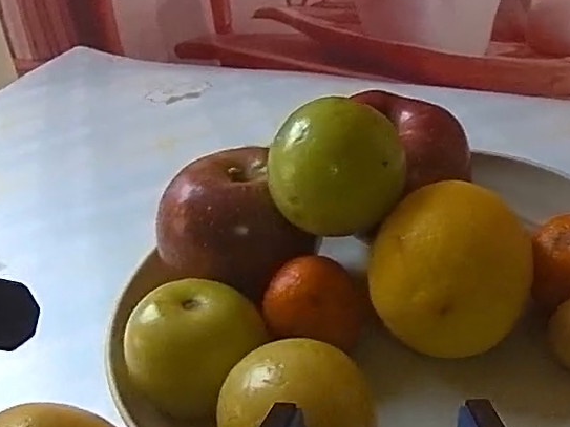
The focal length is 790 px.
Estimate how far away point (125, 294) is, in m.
0.285
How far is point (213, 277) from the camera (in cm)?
27.5
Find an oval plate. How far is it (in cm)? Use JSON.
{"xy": [546, 403], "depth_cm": 24.8}
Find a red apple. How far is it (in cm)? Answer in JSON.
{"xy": [225, 228], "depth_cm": 27.4}
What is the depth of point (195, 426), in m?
0.248
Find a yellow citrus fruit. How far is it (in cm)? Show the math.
Location: (452, 252)
Endpoints: (450, 180), (450, 357)
Size in the image = 357 - 180 = 177 px
Physical size ~ 5.7 cm
Depth = focal length * physical size / size in the image = 790 * 5.7 / 177 = 25.4 cm
